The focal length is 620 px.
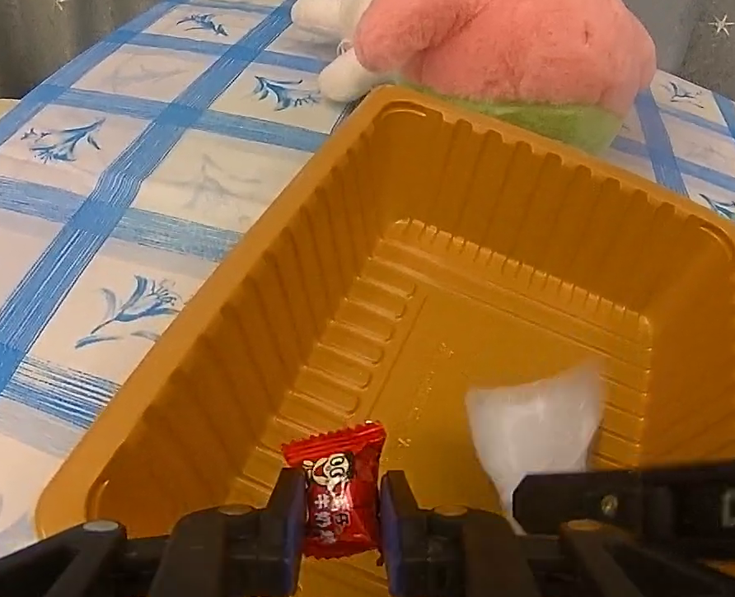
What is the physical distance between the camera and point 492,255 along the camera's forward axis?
0.33 meters

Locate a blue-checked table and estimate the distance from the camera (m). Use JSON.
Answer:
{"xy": [49, 273], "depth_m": 0.286}

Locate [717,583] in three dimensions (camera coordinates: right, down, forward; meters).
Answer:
(0.049, 0.039, 0.069)

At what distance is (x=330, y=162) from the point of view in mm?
262

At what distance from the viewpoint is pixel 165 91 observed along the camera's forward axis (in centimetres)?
41.6

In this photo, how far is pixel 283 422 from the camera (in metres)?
0.25

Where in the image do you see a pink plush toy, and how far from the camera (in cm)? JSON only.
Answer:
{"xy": [518, 18], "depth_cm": 29.8}

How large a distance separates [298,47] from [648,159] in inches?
11.79

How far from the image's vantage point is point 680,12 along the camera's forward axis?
54.2cm

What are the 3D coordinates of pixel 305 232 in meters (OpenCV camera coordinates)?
(-0.025, -0.027, 0.247)

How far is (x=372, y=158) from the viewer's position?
0.968ft

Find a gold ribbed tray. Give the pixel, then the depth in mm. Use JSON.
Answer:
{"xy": [229, 298], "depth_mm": 207}

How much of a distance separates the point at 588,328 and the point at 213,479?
0.659 feet

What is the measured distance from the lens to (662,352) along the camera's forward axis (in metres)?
0.29

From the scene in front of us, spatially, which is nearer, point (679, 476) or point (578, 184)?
point (679, 476)

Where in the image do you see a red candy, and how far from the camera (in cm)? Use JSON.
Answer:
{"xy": [334, 490], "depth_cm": 14.5}

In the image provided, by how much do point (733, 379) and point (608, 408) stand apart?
6.8 centimetres

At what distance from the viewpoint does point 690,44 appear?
2.089ft

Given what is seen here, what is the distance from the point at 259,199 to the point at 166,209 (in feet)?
0.17

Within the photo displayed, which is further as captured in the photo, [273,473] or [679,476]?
[273,473]

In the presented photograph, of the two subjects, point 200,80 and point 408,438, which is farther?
point 200,80

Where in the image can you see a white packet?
[535,426]
